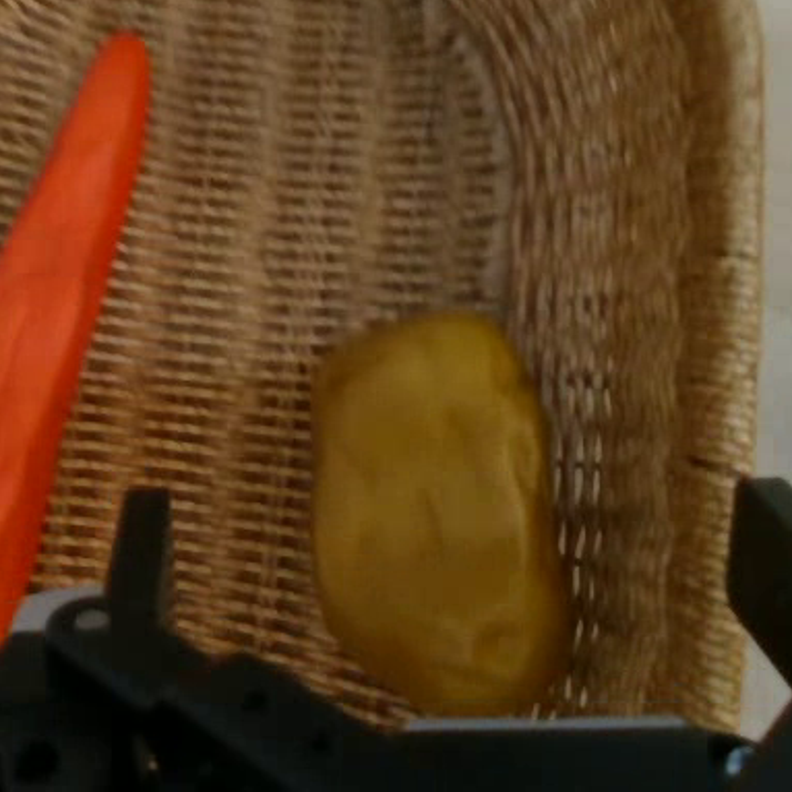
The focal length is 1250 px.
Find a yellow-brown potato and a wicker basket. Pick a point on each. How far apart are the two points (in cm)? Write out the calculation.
Yellow-brown potato: pixel (433, 528), depth ≈ 27.2 cm
Wicker basket: pixel (451, 38), depth ≈ 34.2 cm
Offset across the image ≈ 12.3 cm
Depth offset = 34.2 − 27.2 = 7.0 cm
Distance = √(offset across the image² + depth offset²) = √(12.3² + 7.0²) = 14.2 cm
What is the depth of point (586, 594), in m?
0.279
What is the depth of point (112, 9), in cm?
35.9
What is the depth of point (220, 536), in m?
0.326
